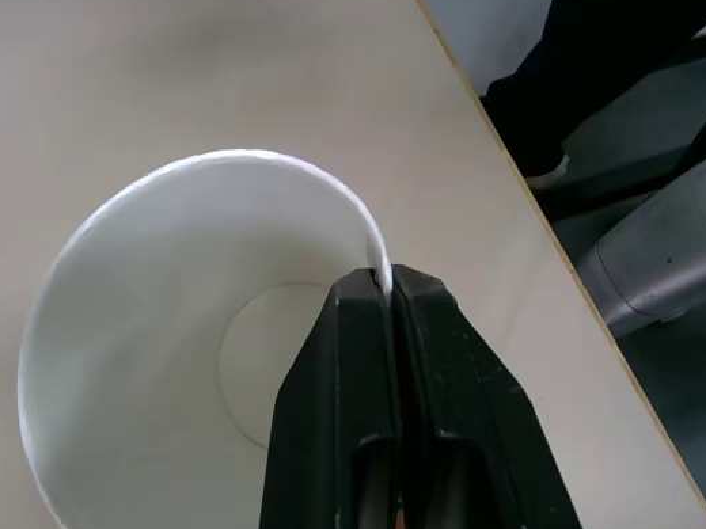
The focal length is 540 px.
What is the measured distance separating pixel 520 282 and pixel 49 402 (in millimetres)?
239

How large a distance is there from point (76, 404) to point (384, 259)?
6.2cm

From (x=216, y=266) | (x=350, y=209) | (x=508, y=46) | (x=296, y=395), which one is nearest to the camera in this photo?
(x=296, y=395)

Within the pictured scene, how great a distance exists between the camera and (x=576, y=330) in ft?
0.889

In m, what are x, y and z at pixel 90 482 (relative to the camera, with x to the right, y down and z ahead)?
(-0.044, 0.037, 0.088)

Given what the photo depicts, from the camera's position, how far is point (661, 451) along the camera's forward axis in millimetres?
245

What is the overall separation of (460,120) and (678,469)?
0.211 m

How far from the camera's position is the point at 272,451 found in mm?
62

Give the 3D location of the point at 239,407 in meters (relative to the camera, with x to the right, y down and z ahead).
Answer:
(-0.031, 0.039, 0.144)

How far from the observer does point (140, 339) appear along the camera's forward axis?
0.115 metres

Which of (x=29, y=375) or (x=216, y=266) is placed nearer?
(x=29, y=375)

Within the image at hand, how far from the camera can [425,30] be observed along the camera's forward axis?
354mm

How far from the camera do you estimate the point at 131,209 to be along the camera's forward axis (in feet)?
0.307

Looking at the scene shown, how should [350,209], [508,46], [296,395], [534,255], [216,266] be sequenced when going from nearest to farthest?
[296,395], [350,209], [216,266], [534,255], [508,46]

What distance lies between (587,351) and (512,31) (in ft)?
2.680

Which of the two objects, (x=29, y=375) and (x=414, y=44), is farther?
(x=414, y=44)

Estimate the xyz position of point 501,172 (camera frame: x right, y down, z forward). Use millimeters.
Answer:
(85, -53, 311)

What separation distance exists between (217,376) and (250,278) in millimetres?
29

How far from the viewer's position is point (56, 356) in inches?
3.63

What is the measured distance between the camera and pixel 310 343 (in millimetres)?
72

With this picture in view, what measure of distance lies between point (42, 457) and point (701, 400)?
3.612 ft

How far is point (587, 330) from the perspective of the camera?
271 millimetres

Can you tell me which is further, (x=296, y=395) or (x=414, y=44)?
(x=414, y=44)
